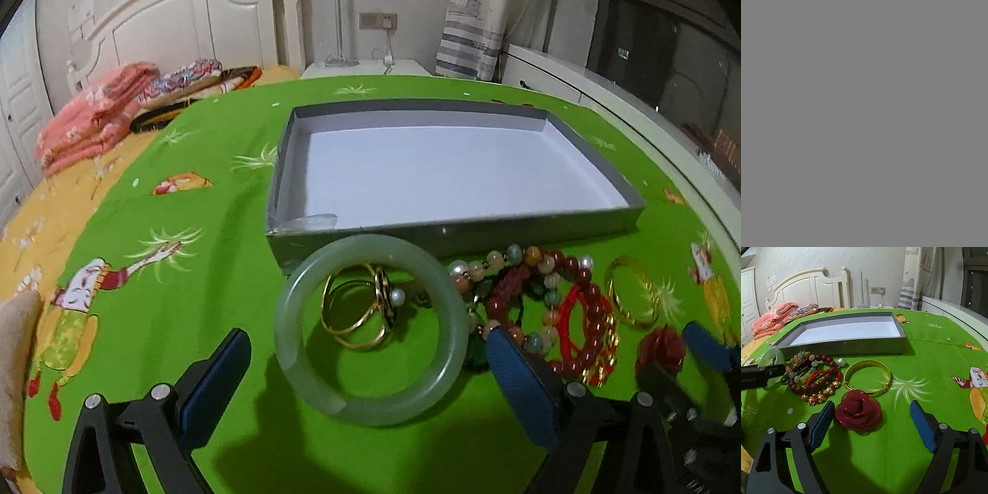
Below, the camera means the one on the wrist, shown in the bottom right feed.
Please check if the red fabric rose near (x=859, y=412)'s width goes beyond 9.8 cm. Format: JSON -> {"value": false}
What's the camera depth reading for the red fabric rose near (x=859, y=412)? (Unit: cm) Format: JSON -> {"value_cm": 10.1}
